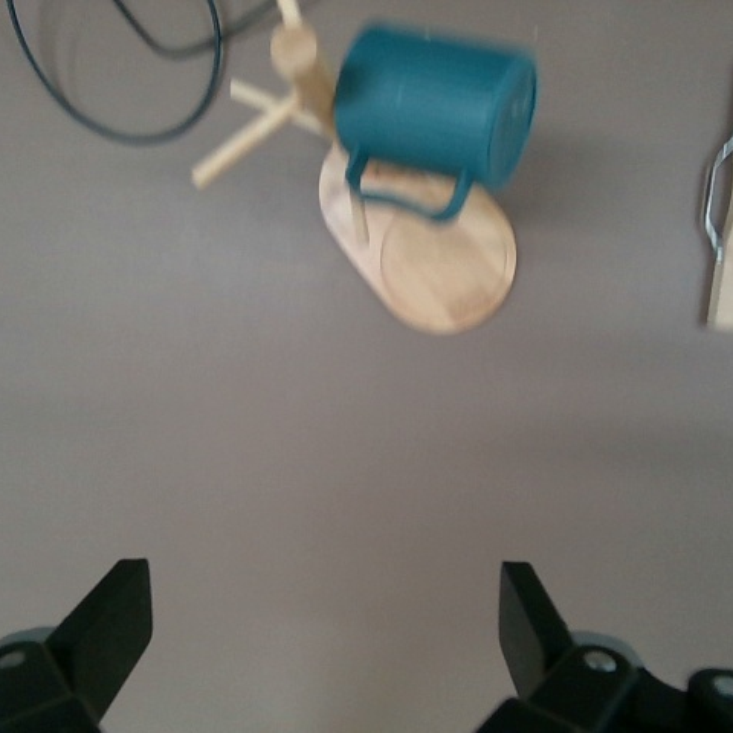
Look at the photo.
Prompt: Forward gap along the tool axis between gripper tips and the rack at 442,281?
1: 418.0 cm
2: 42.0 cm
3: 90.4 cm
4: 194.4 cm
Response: 2

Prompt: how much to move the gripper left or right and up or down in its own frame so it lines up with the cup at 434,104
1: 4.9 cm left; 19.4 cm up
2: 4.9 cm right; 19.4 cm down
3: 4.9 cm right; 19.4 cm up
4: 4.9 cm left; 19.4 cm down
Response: 3

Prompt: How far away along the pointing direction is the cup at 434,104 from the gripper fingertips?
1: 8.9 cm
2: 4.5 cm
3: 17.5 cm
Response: 3

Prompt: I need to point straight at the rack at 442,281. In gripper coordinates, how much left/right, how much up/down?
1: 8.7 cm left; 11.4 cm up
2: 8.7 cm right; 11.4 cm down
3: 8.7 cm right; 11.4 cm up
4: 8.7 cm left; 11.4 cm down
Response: 3

